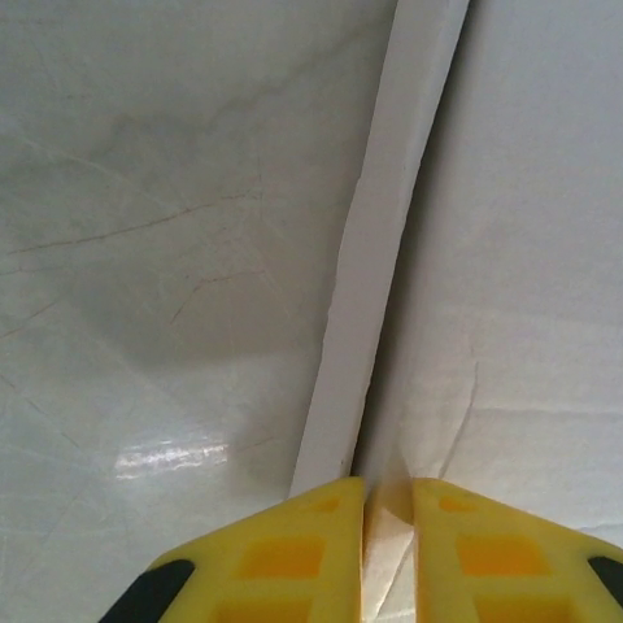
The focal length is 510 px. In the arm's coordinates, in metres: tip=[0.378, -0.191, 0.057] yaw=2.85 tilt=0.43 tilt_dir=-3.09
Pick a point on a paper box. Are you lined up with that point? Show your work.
Paper box: pixel (600, 260)
Spot straight below the gripper: (351, 450)
Offset right in the picture ≈ 0.062 m
Offset up in the picture ≈ 0.037 m
Picture right, in the arm's axes = (cos(yaw), sin(yaw)) = (cos(2.85), sin(2.85)) = (-0.958, 0.287)
Picture up, in the arm's axes = (-sin(yaw), cos(yaw)) = (-0.287, -0.958)
Move = offset right × picture right + offset up × picture up = 0.062 × (-0.958, 0.287) + 0.037 × (-0.287, -0.958) = (-0.070, -0.018) m
Goal = tip + move = (0.378, -0.191) + (-0.070, -0.018) = (0.308, -0.209) m
Distance to move = √((-0.070)² + (-0.018)²) = 0.072 m
Lined up (within 0.02 m)? 0.072 ≥ 0.02, so no
